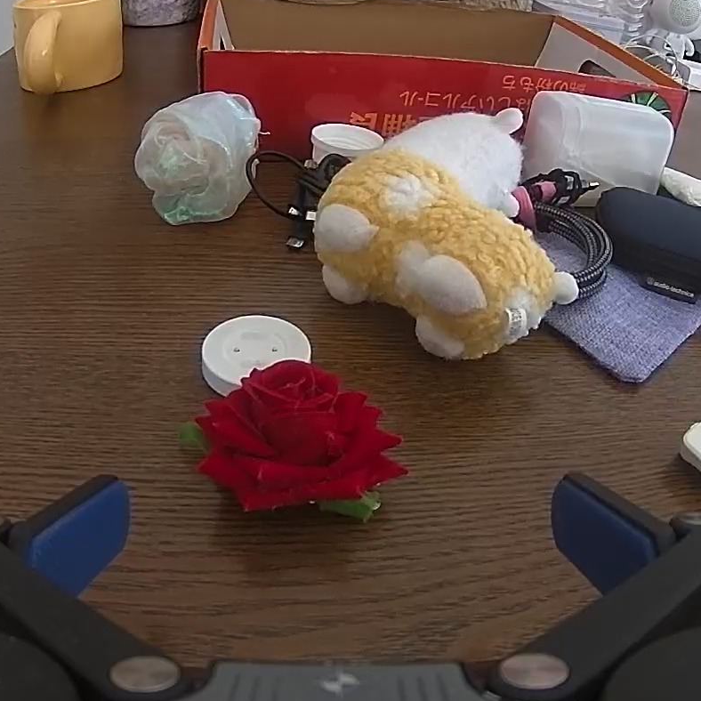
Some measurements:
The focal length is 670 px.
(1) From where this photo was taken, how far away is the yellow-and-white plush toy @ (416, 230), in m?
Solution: 0.246 meters
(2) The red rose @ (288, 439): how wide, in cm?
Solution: 5.0 centimeters
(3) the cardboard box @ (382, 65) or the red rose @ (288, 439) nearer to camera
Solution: The red rose
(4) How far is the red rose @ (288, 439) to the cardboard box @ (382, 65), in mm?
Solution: 260 millimeters
